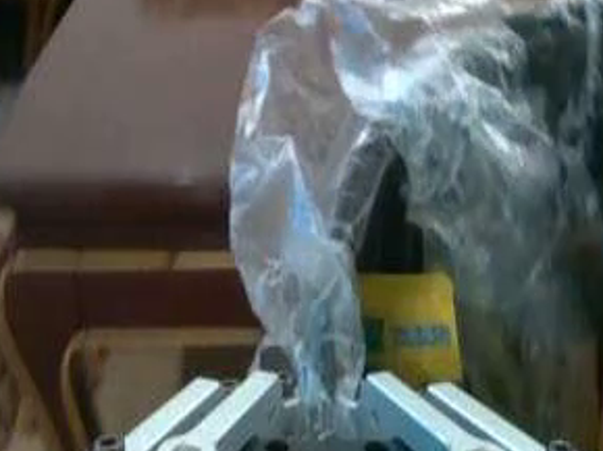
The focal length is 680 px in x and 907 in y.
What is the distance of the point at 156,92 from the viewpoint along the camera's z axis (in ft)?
3.254

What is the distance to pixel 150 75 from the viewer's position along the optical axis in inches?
40.59

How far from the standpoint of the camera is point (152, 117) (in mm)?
935

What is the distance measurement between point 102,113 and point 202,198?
8.32 inches

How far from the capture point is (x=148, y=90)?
0.998 metres

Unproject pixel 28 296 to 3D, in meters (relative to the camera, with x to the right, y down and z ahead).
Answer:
(-0.368, 0.070, 0.904)

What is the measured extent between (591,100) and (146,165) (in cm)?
65.5

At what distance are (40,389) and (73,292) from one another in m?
0.137

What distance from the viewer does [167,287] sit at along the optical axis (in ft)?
2.990

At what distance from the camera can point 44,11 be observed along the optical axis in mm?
1974

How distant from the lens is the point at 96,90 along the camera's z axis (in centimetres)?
98.7

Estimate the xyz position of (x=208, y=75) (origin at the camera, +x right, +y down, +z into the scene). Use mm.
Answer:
(-146, -177, 1046)

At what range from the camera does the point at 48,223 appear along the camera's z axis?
853 mm

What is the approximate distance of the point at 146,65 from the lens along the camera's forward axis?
1066 millimetres

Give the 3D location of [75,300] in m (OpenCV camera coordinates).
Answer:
(-0.305, 0.074, 0.911)
